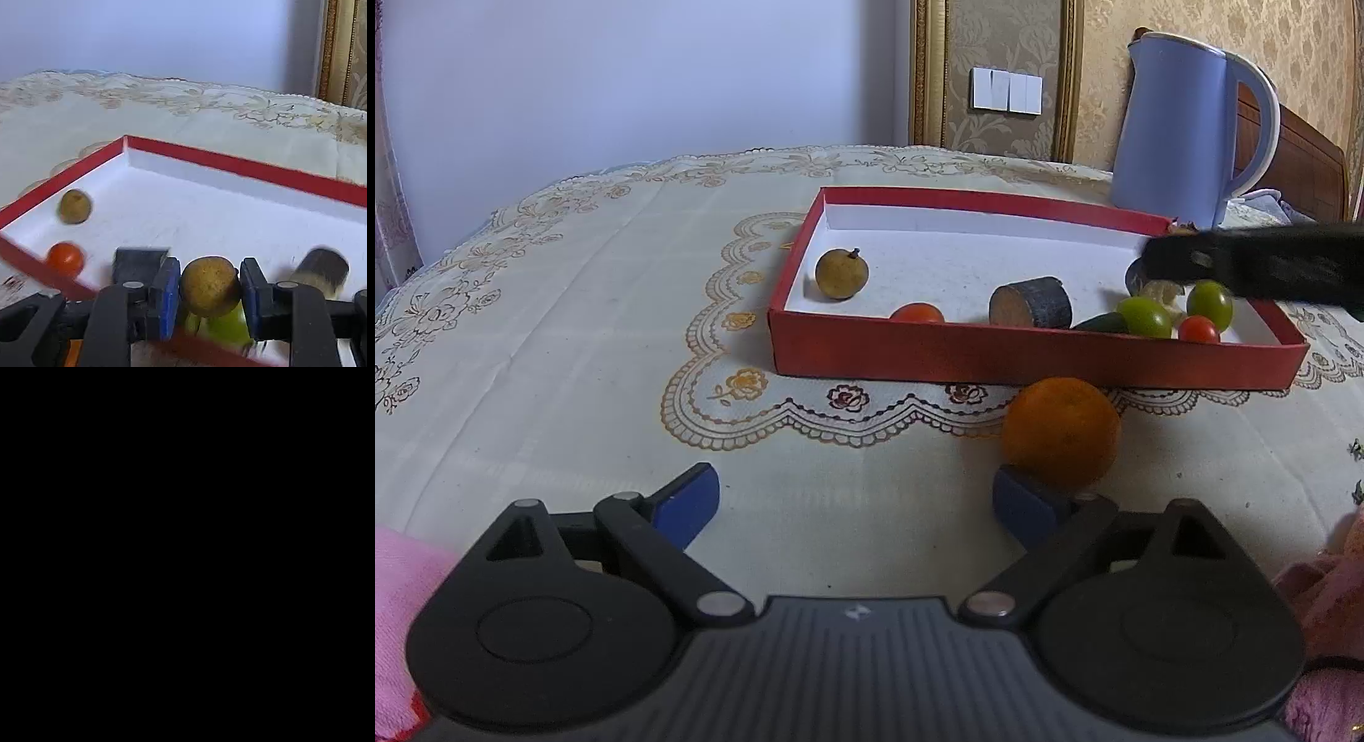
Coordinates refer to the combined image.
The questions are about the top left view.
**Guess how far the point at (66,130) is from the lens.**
49.4 cm

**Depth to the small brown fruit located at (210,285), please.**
12.7 cm

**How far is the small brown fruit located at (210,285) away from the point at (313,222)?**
20.2 cm

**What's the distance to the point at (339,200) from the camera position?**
30.2 cm

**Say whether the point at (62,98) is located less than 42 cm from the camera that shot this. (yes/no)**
no

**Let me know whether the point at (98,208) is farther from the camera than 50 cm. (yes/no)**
no

